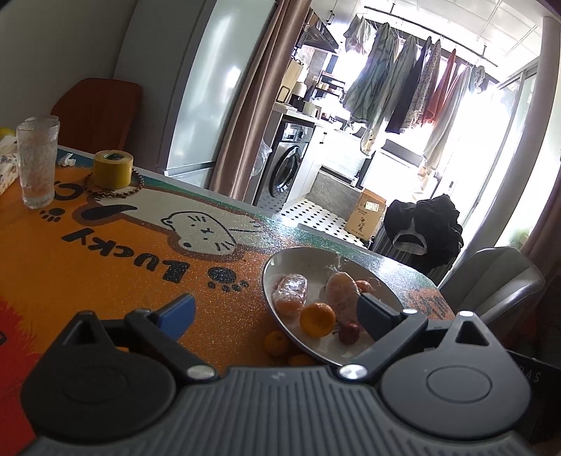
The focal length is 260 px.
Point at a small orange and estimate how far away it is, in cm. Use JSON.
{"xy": [318, 315], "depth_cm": 26.3}
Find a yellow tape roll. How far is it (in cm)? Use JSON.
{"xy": [112, 165], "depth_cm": 37.2}
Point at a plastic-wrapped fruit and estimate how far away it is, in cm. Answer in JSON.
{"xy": [289, 296], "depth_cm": 27.8}
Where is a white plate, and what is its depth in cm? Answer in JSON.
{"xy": [316, 265], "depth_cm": 37.5}
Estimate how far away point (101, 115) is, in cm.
77.9
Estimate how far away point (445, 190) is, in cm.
225.3
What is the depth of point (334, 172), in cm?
281.9
